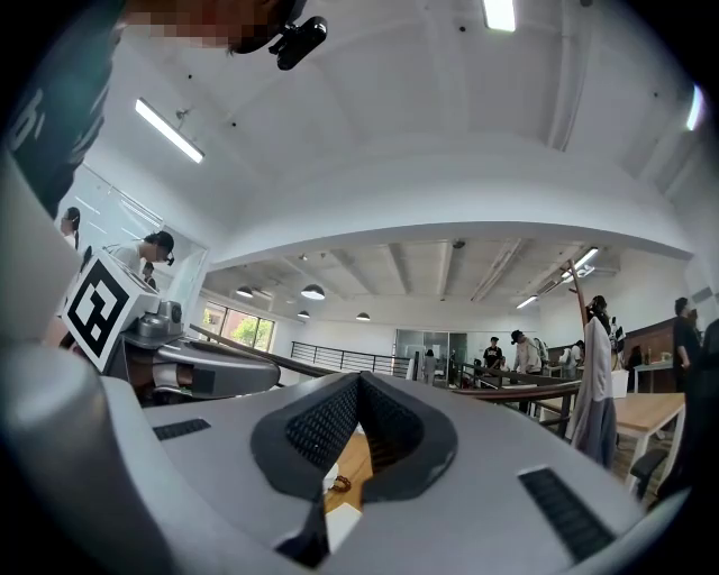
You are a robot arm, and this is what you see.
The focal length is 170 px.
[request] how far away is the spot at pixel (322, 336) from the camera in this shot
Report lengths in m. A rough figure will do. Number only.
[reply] 6.6
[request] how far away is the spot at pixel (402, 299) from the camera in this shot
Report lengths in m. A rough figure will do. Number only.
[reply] 6.2
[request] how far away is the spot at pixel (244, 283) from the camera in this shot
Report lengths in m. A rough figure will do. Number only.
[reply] 5.0
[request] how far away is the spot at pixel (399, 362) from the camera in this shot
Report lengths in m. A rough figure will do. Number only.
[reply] 5.6
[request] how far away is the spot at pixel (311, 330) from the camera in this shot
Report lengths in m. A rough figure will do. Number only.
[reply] 6.8
